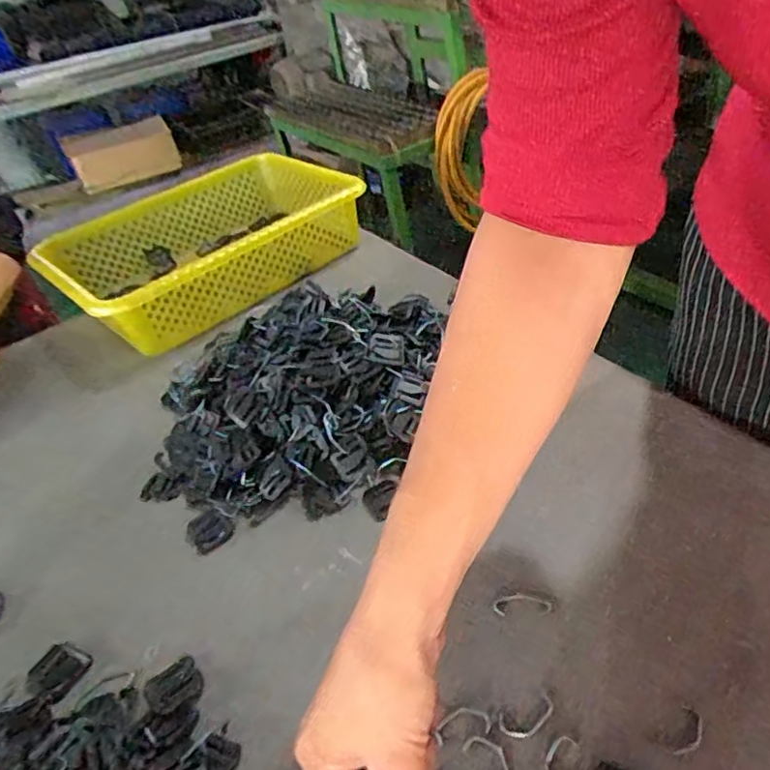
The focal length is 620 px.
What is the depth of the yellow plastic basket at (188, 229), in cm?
79.9
